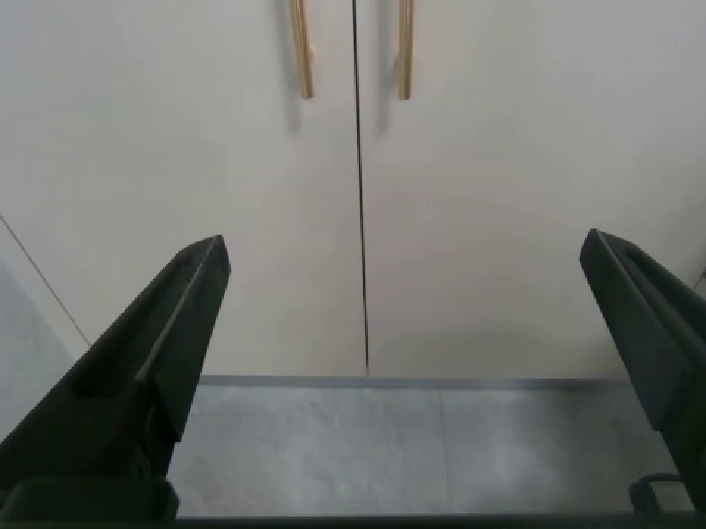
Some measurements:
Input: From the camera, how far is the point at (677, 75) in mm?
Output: approx. 352 mm
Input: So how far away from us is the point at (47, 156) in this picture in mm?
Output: approx. 424 mm
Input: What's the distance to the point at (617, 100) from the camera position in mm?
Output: approx. 367 mm
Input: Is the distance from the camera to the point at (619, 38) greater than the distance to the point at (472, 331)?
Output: no
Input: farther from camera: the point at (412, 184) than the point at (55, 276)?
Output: no
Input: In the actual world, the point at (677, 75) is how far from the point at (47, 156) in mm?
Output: approx. 518 mm
